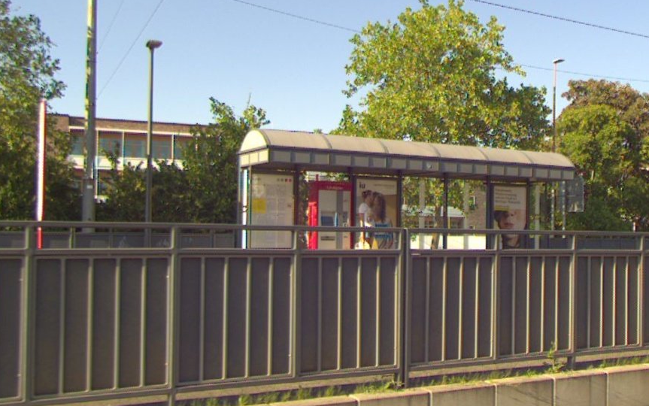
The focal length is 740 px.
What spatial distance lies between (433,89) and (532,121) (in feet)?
18.0

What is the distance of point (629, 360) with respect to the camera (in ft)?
18.2

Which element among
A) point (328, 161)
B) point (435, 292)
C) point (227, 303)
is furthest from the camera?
point (328, 161)

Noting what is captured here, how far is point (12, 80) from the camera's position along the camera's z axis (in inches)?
1025

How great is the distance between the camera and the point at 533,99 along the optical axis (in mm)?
35085

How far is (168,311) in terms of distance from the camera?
157 inches

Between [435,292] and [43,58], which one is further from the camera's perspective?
[43,58]

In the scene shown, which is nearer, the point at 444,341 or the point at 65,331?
the point at 65,331

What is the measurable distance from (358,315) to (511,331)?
119cm

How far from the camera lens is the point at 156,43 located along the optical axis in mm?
15387

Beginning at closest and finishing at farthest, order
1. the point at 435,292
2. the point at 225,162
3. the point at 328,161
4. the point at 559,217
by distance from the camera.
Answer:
the point at 435,292
the point at 328,161
the point at 225,162
the point at 559,217

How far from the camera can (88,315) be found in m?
3.75

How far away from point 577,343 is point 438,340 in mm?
1180

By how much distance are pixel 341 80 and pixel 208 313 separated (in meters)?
30.5

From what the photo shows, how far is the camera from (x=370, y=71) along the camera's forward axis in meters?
34.6

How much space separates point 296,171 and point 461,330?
41.2 ft

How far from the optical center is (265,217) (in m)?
16.8

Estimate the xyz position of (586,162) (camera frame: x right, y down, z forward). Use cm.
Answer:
(1738, -253, 4791)

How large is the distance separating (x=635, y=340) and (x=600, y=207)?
38119mm

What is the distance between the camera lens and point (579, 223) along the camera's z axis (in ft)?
132

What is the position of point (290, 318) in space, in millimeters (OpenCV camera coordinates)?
(-187, 635, 4234)

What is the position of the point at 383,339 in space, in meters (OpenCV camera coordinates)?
(0.37, 0.80, 4.47)

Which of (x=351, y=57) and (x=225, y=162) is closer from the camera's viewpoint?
(x=225, y=162)
